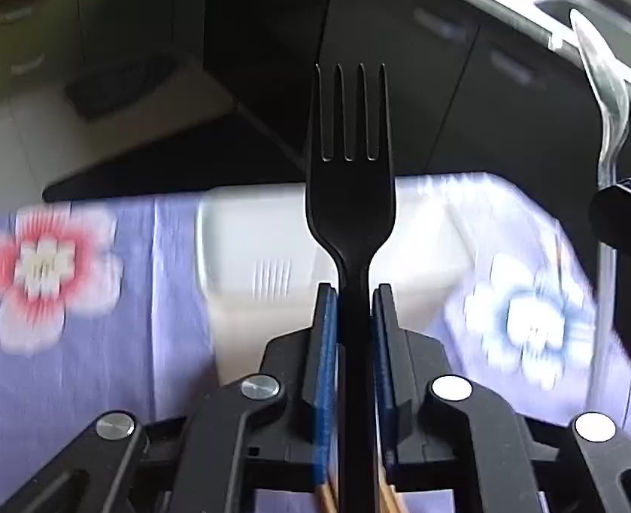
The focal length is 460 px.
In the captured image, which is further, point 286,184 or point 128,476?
point 286,184

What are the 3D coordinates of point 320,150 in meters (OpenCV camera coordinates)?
(0.001, -0.031, 0.134)

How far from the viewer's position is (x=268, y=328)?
0.237 metres

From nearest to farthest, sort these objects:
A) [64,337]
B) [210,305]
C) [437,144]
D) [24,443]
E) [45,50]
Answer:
[210,305]
[24,443]
[64,337]
[437,144]
[45,50]

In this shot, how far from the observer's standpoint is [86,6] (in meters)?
1.356

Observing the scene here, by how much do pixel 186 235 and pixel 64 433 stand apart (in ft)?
0.694

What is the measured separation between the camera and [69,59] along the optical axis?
4.879ft

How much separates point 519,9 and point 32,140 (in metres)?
1.592

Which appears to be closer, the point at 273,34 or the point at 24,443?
the point at 24,443

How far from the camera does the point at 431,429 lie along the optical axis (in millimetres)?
82

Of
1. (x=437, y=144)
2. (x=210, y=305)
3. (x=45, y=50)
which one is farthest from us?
(x=45, y=50)

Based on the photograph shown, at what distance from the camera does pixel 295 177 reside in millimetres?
1460

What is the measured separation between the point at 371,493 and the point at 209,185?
54.49 inches

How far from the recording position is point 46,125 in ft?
4.857

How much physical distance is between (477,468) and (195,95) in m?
1.820

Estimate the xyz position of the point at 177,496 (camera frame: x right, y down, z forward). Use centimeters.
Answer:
(-2.1, 3.7, 6.1)

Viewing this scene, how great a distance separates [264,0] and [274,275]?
1.218 m

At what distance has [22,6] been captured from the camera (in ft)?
3.857

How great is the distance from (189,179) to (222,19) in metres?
0.552

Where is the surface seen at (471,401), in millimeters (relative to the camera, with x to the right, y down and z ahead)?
(29, 29, 83)

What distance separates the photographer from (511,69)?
2.367 ft

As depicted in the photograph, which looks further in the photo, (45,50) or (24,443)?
(45,50)

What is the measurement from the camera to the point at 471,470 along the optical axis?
0.068m
